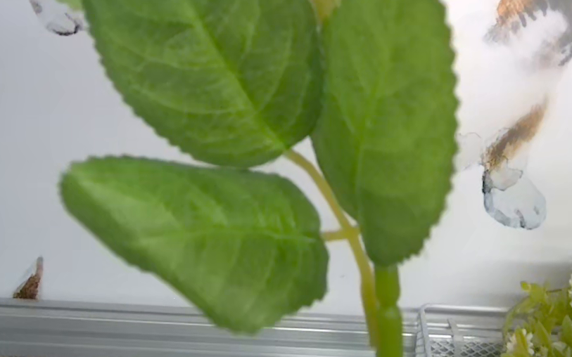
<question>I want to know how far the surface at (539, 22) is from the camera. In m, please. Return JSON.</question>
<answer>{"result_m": 0.338}</answer>
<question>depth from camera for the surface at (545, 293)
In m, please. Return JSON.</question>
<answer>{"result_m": 0.290}</answer>
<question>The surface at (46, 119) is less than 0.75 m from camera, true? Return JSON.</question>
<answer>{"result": true}</answer>
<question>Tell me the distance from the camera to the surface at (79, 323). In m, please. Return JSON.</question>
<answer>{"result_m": 0.391}</answer>
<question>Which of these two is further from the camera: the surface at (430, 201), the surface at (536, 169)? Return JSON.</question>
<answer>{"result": "surface at (536, 169)"}</answer>
